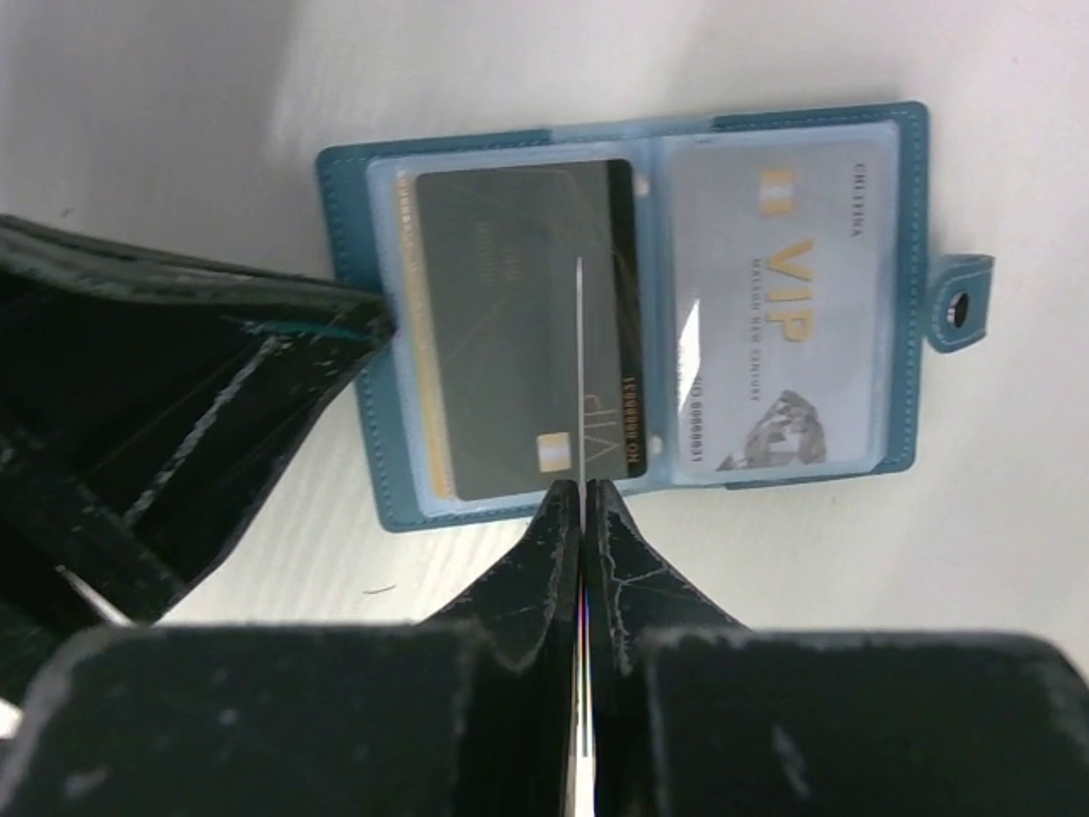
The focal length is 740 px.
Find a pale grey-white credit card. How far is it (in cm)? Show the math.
Position in the image: (781, 205)
Edges: (782, 137), (790, 477)
Span in pixels = √((790 - 782)² + (477 - 137)²) = 340 px
Real span ≈ 9.7 cm
Distance from the camera = focal length · real span / span in pixels = 740 · 9.7 / 340 = 21.1 cm
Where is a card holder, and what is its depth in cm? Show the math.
Position in the image: (735, 225)
Edges: (395, 336), (990, 264)
Span in pixels = √((990 - 395)² + (336 - 264)²) = 599 px
Real span ≈ 16.8 cm
Distance from the camera = focal length · real span / span in pixels = 740 · 16.8 / 599 = 20.8 cm
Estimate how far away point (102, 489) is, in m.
0.129
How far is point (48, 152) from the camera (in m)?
0.169
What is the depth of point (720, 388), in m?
0.209
